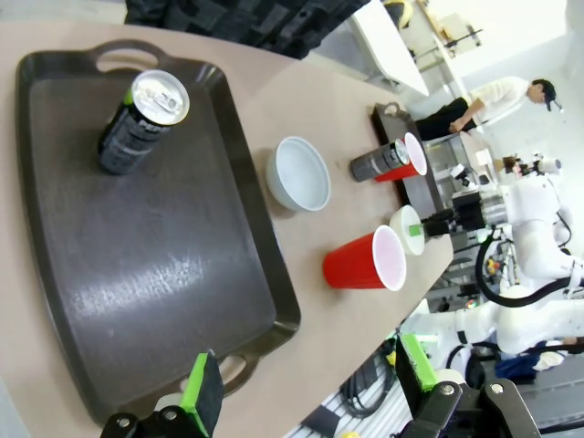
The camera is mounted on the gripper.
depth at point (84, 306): 268 millimeters
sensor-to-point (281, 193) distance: 459 millimeters
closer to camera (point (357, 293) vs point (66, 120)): Point (66, 120)
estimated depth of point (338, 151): 658 millimeters
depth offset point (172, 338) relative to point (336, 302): -211 millimeters
